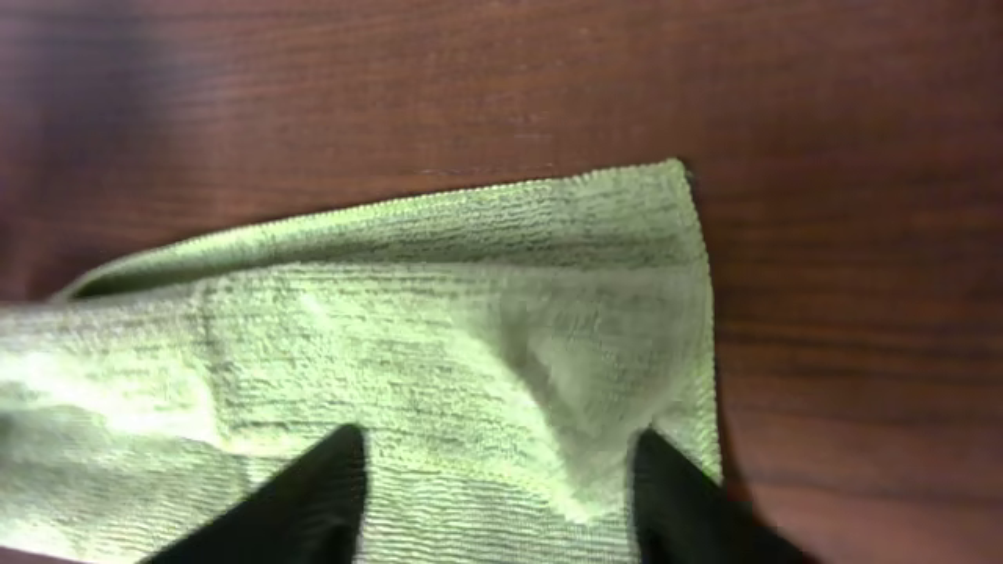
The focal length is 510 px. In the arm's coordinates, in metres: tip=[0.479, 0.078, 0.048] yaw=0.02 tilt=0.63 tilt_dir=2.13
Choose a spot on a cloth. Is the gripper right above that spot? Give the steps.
Cloth: pixel (475, 321)
Where the gripper would land: (541, 435)
Error right in the picture ~ -0.015 m
Error up in the picture ~ 0.027 m
Picture right, in the arm's axes = (cos(yaw), sin(yaw)) = (cos(0.02), sin(0.02)) = (1.000, 0.020)
Picture up, in the arm's axes = (-sin(yaw), cos(yaw)) = (-0.020, 1.000)
Move = error right * picture right + error up * picture up = -0.015 * (1.000, 0.020) + 0.027 * (-0.020, 1.000) = (-0.016, 0.027) m
New position = tip + move = (0.479, 0.078) + (-0.016, 0.027) = (0.463, 0.105) m
Length of the move = sqrt((-0.016)**2 + 0.027**2) = 0.031 m
Lined up (within 0.02 m)? 0.031 >= 0.02, so no
